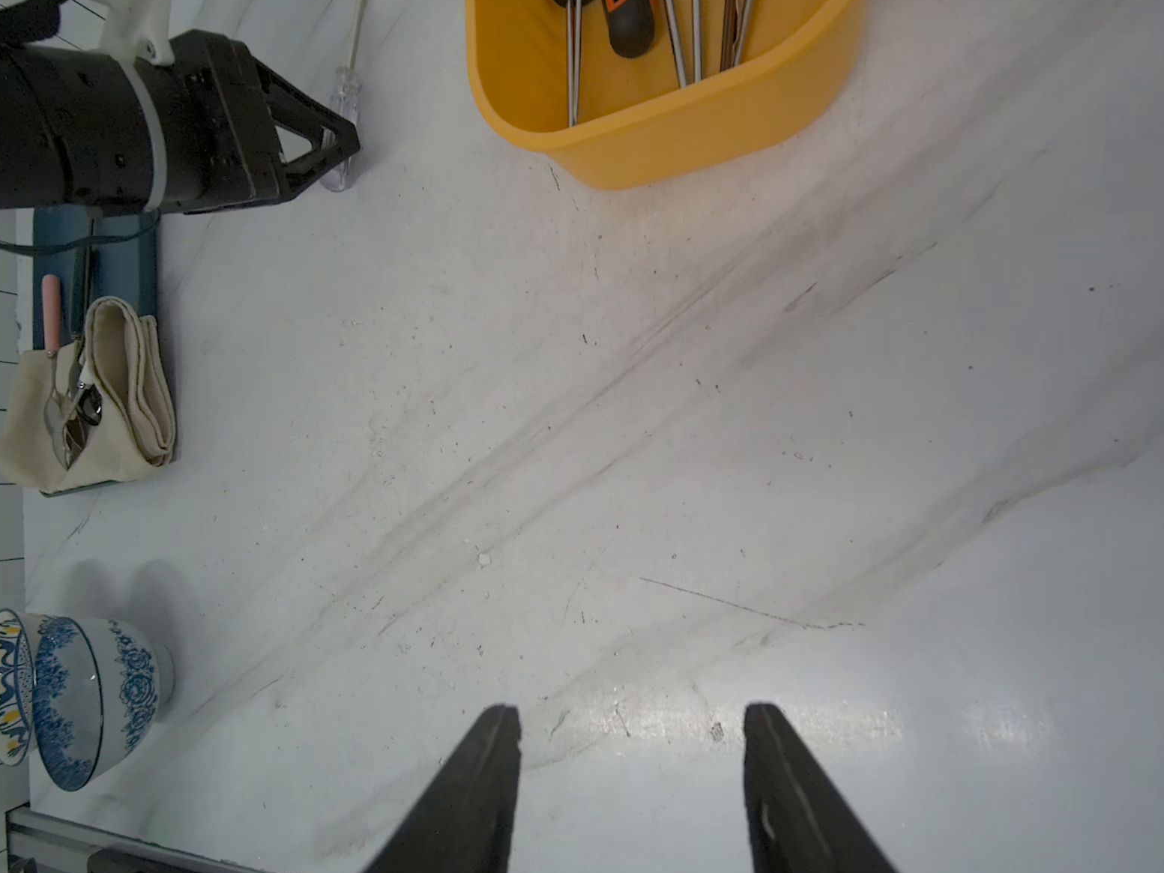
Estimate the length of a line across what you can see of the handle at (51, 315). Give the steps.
Physical size ≈ 8.3 cm
Endpoints: (51, 275), (51, 356)
Size in the image = 356 - 275 = 81 px
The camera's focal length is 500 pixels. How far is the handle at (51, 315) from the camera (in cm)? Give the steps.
Distance = focal length · physical size / size in the image = 500 · 8.3 / 81 = 51.2 cm
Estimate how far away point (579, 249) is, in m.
0.265
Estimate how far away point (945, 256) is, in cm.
19.5
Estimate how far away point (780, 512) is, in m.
0.217
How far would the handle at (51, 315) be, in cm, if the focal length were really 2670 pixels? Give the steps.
Distance = focal length · physical size / size in the image = 2670 · 8.3 / 81 = 273.6 cm
